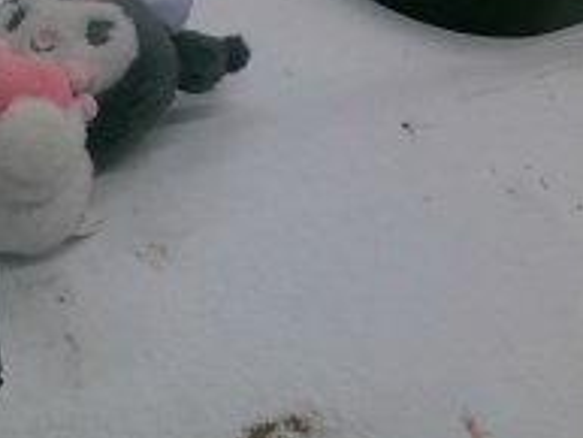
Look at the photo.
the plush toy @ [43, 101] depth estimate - 17.2 centimetres
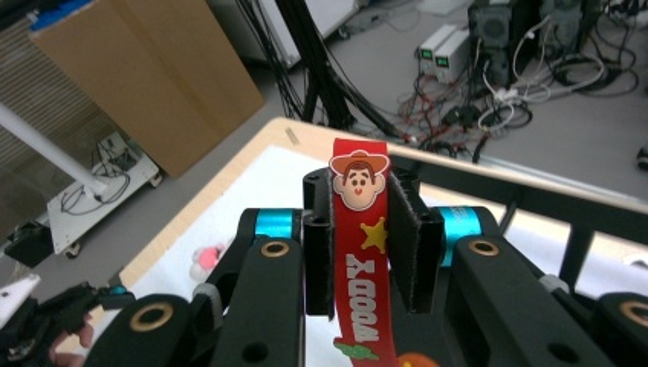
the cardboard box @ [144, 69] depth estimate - 157.6 centimetres
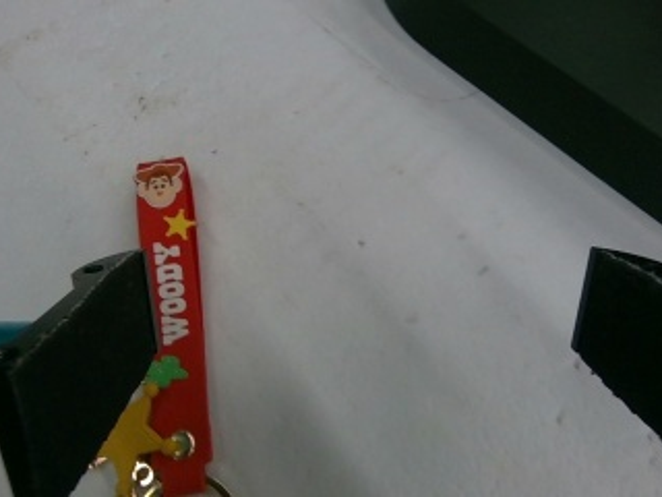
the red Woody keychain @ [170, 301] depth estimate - 14.1 centimetres
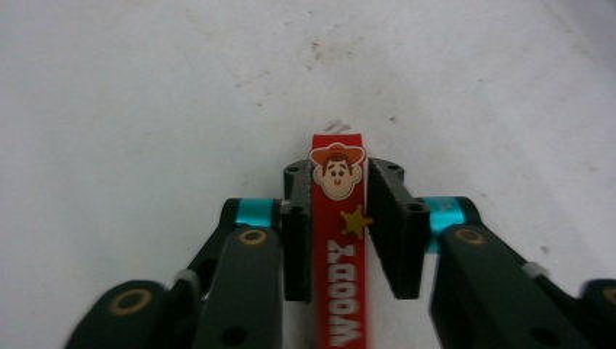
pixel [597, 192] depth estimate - 11.0 centimetres
